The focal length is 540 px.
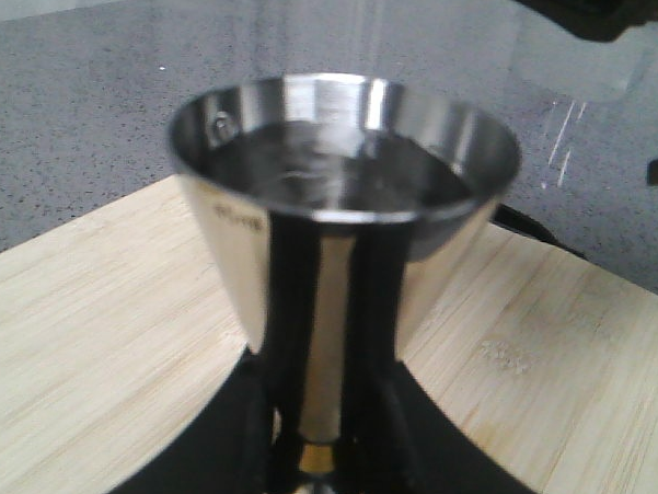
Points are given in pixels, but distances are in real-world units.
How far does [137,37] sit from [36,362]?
0.370 meters

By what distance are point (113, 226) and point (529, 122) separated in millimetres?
322

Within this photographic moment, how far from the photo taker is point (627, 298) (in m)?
0.250

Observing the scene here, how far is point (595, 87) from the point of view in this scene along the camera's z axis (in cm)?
49.2

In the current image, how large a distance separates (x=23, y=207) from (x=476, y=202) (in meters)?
0.278

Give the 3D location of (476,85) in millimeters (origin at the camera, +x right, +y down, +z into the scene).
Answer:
(129, -141, 470)

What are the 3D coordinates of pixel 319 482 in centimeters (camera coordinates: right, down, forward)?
(-0.2, 4.1, 9.7)

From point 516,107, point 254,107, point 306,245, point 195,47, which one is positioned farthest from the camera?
point 195,47

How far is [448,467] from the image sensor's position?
0.072m

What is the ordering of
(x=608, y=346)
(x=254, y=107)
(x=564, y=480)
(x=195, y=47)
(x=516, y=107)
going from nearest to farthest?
(x=254, y=107), (x=564, y=480), (x=608, y=346), (x=516, y=107), (x=195, y=47)

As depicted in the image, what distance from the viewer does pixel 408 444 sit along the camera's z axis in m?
0.076

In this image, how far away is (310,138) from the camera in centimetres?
9.8

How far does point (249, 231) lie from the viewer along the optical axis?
0.064 m

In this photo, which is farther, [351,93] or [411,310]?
[351,93]

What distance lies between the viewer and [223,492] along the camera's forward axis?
0.063m

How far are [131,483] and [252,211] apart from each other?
0.111 ft

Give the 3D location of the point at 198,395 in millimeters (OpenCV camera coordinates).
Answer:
(-45, 51, 190)

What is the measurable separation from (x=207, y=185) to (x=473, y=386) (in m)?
0.168

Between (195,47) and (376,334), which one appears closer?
(376,334)

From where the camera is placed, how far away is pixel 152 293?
0.224 metres

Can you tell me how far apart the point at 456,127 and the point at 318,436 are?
58 mm

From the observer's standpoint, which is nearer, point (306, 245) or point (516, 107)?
point (306, 245)

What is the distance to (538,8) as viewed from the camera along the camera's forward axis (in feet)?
0.402
